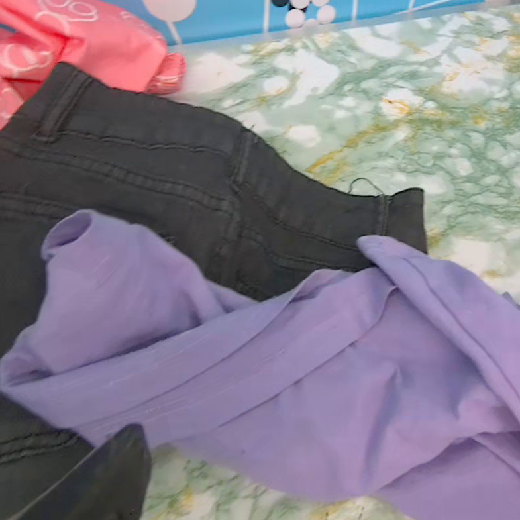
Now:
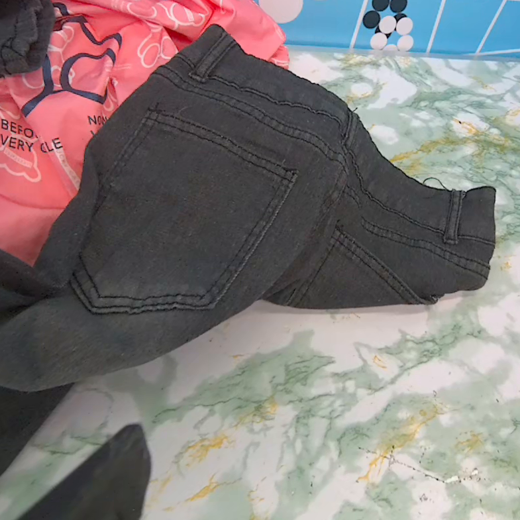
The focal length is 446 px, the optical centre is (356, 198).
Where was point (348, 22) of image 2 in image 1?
[254, 5]
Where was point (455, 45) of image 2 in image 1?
[383, 5]
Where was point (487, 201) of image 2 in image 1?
[413, 206]
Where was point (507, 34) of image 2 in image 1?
out of view
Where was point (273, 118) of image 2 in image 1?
[142, 170]
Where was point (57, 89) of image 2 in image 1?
out of view
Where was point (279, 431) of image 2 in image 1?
out of view
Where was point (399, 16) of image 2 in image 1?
out of view
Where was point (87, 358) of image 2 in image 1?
out of view
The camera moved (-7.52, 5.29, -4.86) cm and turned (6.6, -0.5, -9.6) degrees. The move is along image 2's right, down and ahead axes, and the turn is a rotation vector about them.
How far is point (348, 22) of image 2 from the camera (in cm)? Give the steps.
In image 1: (254, 5)
Lens distortion: small, but non-square pixels can throw off triangulation
Depth by eye ~ 61.5 cm
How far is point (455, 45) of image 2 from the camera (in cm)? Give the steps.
In image 1: (383, 5)
Lens distortion: small, but non-square pixels can throw off triangulation
Depth by eye ~ 68.0 cm
